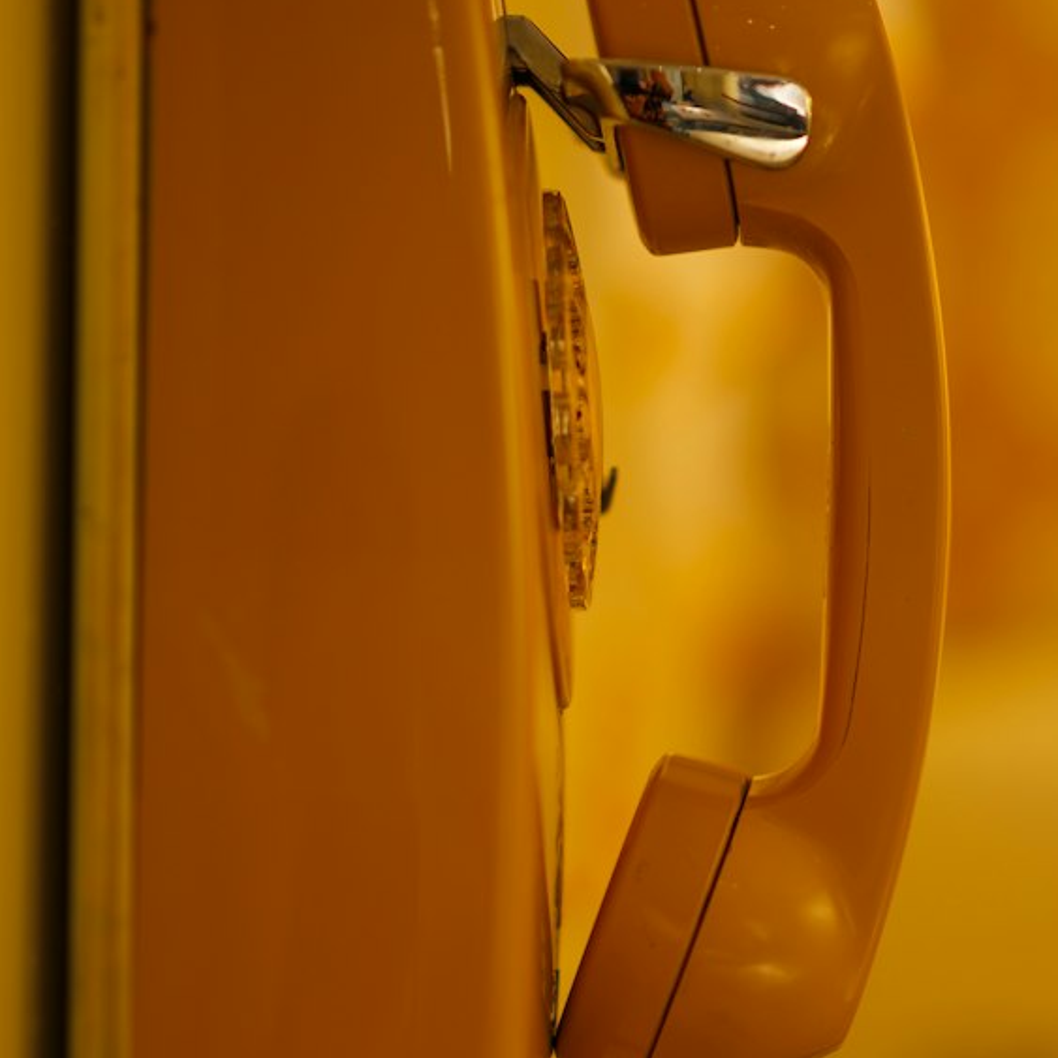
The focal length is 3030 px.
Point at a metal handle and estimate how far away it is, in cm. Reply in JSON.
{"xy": [664, 100], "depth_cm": 54.5}
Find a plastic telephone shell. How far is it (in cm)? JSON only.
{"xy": [331, 562], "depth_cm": 46.5}
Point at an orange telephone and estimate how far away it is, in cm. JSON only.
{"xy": [442, 647], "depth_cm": 47.3}
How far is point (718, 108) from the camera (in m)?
0.55
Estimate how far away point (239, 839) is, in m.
0.46
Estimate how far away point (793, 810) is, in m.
0.58
